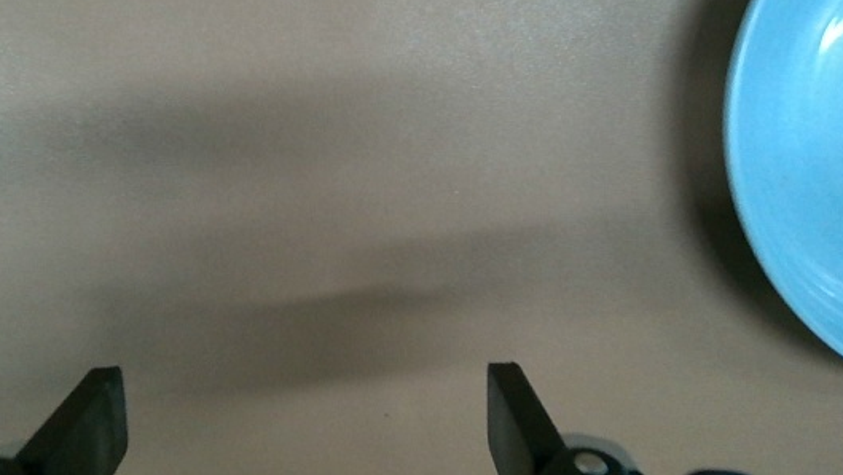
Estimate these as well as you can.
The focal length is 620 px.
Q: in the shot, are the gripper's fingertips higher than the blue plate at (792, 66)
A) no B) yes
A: A
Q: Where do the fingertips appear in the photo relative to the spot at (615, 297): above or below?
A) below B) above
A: A
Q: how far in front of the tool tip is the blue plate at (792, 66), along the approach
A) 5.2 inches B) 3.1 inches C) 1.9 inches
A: C
